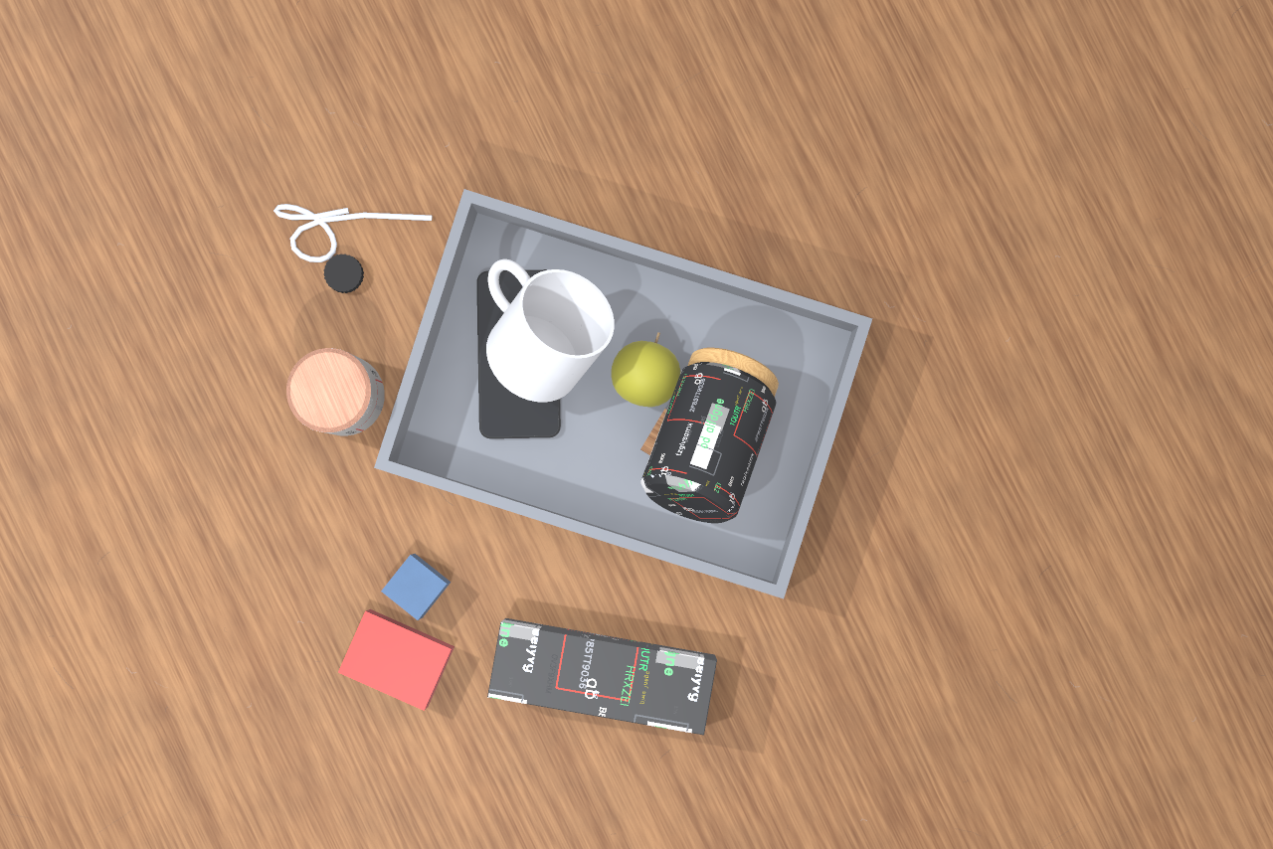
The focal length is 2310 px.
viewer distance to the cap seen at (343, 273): 2.1 m.
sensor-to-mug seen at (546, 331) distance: 2.1 m.
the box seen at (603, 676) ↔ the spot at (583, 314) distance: 0.3 m.
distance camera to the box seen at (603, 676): 2.0 m.
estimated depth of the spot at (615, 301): 2.1 m.
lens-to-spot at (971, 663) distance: 2.1 m.
